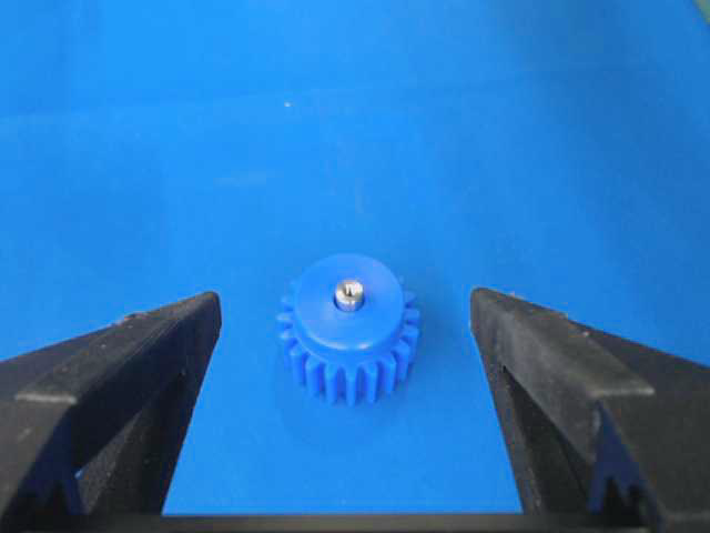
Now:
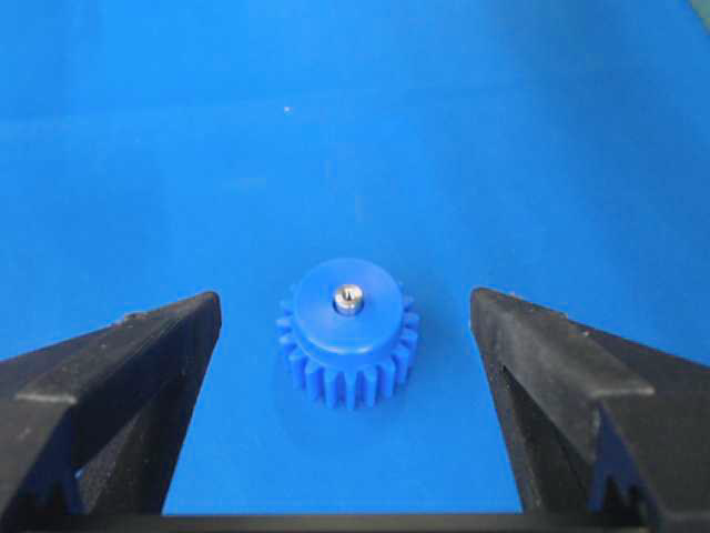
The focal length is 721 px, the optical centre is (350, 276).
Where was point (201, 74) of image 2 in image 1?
[201, 71]
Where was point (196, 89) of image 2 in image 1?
[196, 85]
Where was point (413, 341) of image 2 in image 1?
[413, 337]
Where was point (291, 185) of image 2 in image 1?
[291, 182]
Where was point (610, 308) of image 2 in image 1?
[611, 305]
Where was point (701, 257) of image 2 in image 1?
[702, 254]
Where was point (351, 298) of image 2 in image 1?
[351, 294]
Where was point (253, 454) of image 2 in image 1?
[253, 451]
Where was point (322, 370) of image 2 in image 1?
[322, 366]
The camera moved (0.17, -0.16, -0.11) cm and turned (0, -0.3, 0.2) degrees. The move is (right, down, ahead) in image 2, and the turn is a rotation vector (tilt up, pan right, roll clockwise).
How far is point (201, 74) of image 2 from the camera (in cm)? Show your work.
Same point in image 1: (201, 71)
Lens distortion: small
Corrected for the turn = (201, 71) rotated by (0, 0.3, -0.2) degrees = (204, 72)
Shift in x = 204 − 201 = 3 px, too small to triangulate
Depth by eye ≈ 45.6 cm
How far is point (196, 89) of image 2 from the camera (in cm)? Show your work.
Same point in image 1: (196, 85)
Lens distortion: small
Corrected for the turn = (196, 85) rotated by (0, 0.3, -0.2) degrees = (199, 86)
Shift in x = 199 − 196 = 3 px, too small to triangulate
Depth by eye ≈ 44.9 cm
